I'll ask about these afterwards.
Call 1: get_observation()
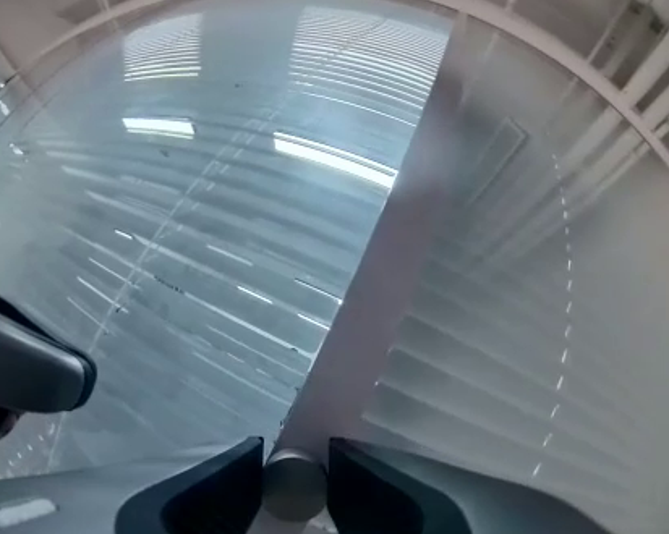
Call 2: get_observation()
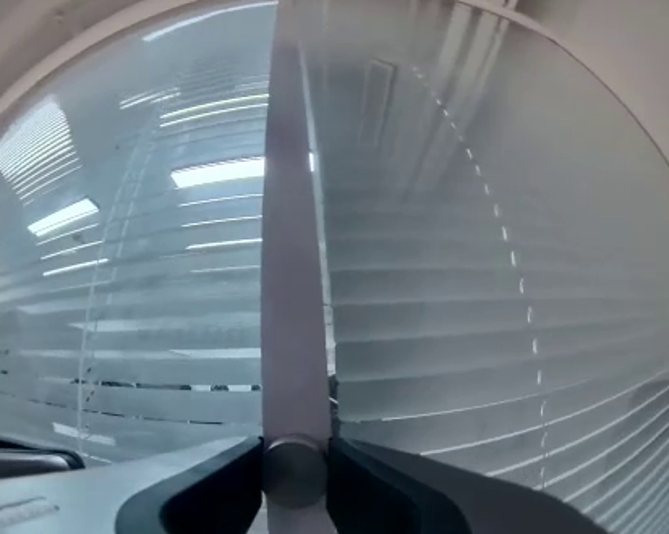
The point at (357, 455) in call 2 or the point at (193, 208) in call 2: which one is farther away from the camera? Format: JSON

{"answer": "point at (193, 208) in call 2"}

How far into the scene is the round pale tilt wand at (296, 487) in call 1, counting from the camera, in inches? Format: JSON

{"answer_in": 3.0}

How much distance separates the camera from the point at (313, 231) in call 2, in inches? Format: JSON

{"answer_in": 5.1}

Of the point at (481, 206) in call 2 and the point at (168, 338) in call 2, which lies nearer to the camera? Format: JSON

{"answer": "point at (168, 338) in call 2"}

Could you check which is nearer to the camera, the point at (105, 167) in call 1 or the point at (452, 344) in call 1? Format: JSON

{"answer": "point at (452, 344) in call 1"}

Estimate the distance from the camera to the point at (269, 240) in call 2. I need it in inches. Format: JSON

{"answer_in": 5.0}

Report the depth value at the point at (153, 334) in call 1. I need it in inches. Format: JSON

{"answer_in": 5.6}

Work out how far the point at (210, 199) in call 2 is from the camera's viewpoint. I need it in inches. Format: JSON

{"answer_in": 7.8}

